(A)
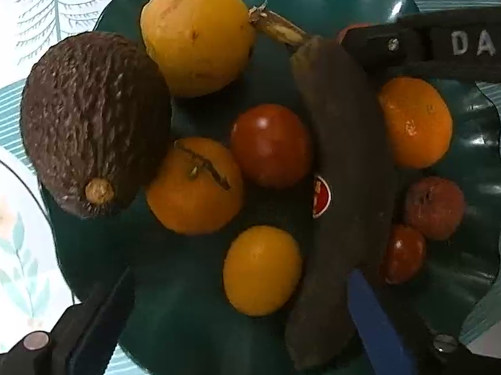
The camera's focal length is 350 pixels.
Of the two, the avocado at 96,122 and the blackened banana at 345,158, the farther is the blackened banana.
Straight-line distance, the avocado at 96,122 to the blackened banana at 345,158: 9.3 cm.
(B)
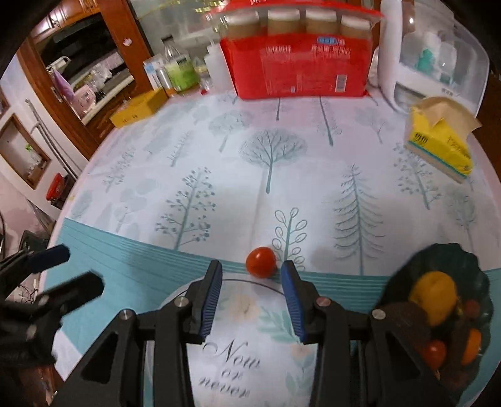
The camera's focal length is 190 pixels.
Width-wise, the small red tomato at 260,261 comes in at 2.9 cm.
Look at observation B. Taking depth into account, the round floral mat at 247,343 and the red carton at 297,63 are 41.1 cm apart.
